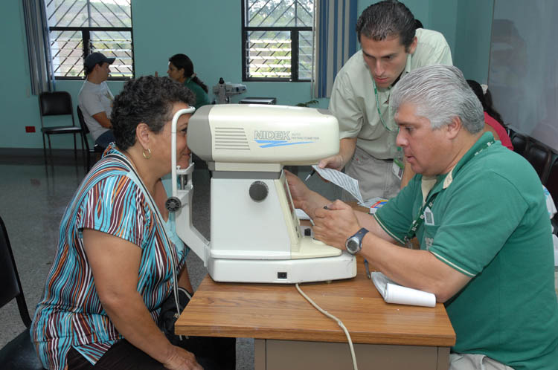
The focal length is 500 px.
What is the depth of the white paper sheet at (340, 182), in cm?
176.5
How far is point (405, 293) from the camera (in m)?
1.121
